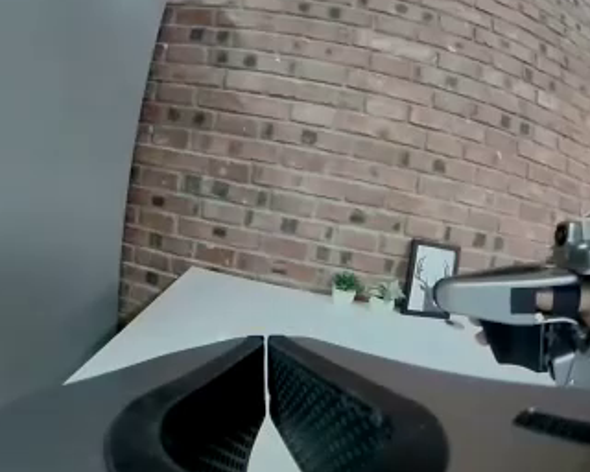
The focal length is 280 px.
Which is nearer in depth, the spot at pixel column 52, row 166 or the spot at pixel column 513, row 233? the spot at pixel column 52, row 166
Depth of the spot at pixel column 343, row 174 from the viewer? Approximately 708 mm.
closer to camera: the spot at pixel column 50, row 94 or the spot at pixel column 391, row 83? Looks like the spot at pixel column 50, row 94.
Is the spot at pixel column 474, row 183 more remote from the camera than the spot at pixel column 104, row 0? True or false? True
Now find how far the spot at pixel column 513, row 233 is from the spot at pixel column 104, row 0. It comes to 1177 mm.
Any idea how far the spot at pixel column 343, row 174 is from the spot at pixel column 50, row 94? They're about 646 mm apart.
